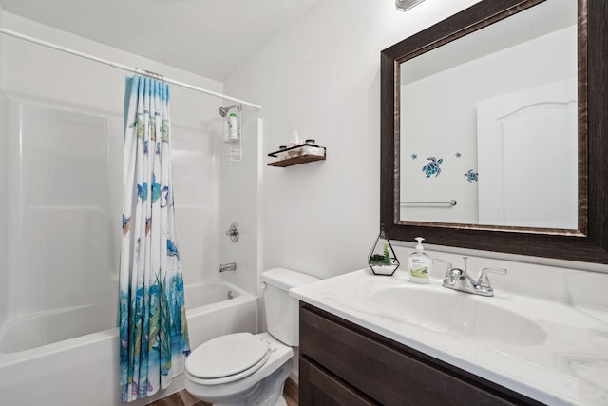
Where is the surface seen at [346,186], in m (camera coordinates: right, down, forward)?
(0.23, -0.09, 1.42)

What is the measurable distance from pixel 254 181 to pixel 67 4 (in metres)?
1.58

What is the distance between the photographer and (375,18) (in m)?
1.29

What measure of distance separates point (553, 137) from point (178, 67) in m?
2.69

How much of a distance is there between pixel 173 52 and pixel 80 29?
60cm

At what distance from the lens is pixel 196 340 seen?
5.53ft

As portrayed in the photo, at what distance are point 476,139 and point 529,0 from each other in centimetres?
44

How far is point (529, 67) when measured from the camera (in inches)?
33.7

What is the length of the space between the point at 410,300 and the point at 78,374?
162 centimetres

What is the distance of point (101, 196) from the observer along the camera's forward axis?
2.04 metres

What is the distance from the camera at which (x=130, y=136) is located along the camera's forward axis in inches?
58.1

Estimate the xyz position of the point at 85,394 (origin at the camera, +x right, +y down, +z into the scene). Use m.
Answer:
(-1.09, 0.96, 1.31)

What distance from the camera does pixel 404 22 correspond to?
118 cm

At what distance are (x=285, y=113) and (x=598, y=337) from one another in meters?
1.76

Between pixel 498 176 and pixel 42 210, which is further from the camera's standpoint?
pixel 42 210

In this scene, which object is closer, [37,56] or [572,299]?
[572,299]

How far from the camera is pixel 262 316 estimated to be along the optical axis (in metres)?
1.95

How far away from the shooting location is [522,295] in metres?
0.85

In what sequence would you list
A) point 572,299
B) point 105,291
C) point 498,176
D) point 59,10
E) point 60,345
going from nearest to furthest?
point 572,299, point 498,176, point 60,345, point 59,10, point 105,291

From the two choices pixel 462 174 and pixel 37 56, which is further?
pixel 37 56

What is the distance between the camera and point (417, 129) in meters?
1.14

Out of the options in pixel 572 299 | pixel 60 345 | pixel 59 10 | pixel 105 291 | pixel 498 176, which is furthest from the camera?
pixel 105 291

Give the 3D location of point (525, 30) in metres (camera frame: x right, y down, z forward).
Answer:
(0.73, -0.57, 0.86)
